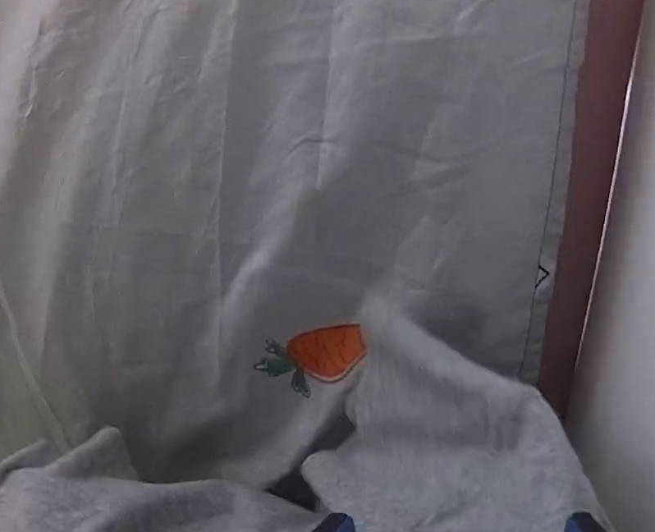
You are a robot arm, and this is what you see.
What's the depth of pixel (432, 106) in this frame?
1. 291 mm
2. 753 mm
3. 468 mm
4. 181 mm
1
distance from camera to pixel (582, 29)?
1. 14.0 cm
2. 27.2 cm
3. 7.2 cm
2
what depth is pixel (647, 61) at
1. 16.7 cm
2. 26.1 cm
2
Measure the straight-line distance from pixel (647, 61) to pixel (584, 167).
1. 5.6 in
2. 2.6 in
2
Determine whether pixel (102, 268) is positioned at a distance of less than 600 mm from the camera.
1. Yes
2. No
1
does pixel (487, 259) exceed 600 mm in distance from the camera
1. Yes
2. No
2
